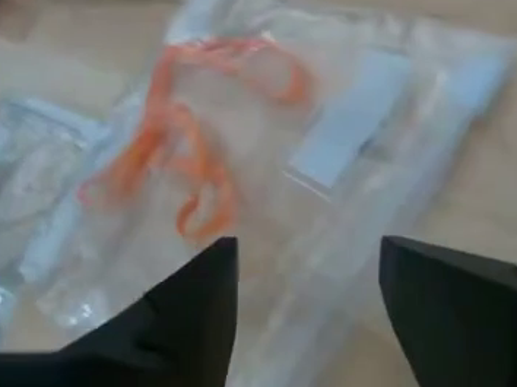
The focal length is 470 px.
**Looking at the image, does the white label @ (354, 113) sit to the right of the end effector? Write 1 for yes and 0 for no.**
1

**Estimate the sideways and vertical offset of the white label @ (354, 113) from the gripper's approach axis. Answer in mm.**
right by 18 mm and up by 20 mm

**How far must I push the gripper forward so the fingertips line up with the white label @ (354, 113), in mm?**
55 mm

